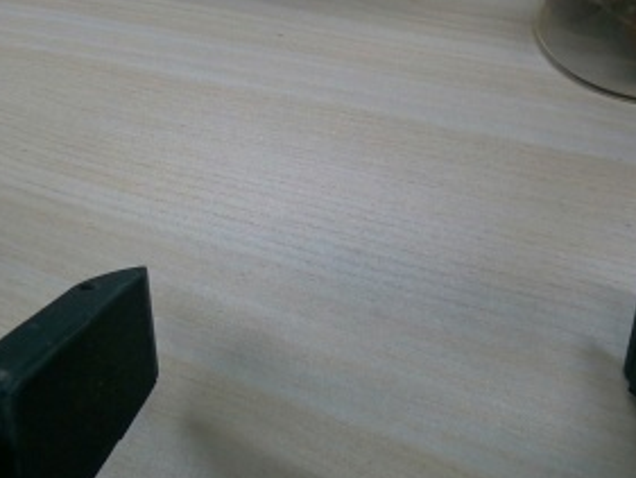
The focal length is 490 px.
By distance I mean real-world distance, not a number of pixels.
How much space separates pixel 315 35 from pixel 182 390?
0.117 metres

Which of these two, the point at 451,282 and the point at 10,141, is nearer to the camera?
the point at 451,282

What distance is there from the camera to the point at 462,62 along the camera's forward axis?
14.5cm

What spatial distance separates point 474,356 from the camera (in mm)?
100

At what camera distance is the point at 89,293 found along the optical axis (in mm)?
76

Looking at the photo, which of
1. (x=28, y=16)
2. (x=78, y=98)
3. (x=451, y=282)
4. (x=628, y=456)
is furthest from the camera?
(x=28, y=16)

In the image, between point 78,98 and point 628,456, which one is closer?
point 628,456

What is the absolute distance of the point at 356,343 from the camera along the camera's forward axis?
0.346 feet

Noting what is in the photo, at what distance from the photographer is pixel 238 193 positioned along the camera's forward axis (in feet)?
0.434

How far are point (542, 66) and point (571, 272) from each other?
0.220ft

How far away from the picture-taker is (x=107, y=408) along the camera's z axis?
74 millimetres

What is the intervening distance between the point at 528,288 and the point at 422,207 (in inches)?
1.25

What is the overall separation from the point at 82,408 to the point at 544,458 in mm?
79

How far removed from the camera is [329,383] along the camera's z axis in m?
0.102

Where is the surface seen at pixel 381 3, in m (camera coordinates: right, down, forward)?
(0.022, -0.079, 0.166)

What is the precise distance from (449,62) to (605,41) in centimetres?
4.2

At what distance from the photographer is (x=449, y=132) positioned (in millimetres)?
132

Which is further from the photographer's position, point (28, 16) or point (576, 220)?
point (28, 16)

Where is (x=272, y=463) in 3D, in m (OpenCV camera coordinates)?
(-0.009, 0.044, 0.095)

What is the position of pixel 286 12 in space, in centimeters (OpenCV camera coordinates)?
(-1.1, -7.8, 17.1)

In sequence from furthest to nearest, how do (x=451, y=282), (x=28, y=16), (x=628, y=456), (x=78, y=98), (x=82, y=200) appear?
(x=28, y=16)
(x=78, y=98)
(x=82, y=200)
(x=451, y=282)
(x=628, y=456)

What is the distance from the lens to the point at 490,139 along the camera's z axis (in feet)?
0.423
